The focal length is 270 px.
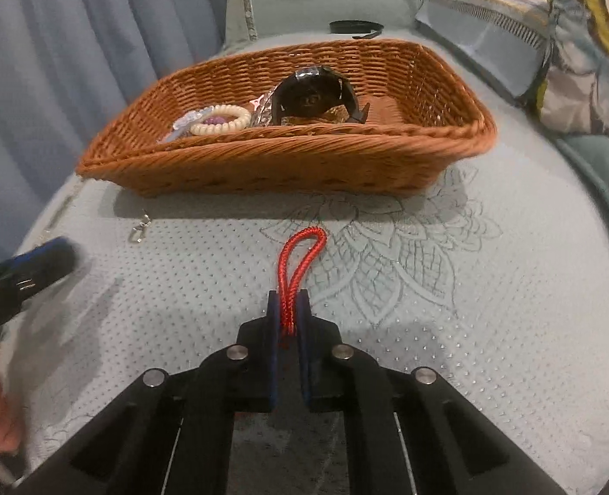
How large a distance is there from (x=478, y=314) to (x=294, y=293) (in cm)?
9.3

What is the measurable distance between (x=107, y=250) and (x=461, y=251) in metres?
0.246

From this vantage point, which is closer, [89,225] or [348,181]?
[348,181]

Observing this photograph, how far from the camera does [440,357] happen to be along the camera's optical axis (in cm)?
10.2

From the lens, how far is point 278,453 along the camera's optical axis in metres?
0.087

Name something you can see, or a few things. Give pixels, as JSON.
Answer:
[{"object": "red cord", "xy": [295, 257]}]

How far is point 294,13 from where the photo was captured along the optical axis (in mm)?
698

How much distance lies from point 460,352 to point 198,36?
3.610 ft

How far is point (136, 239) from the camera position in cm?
17.2

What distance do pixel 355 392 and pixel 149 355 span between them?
0.366 feet

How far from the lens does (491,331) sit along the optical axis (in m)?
0.103

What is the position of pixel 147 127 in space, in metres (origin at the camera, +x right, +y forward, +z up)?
(-0.154, 0.213, 0.118)

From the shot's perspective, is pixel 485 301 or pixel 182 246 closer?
pixel 485 301

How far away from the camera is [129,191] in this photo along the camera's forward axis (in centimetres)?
21.4

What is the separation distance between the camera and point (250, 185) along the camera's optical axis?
0.166 metres

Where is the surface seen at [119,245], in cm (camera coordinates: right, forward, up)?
(-14.2, 17.2, 0.0)

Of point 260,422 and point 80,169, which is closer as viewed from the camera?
point 260,422

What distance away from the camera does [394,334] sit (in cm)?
11.2
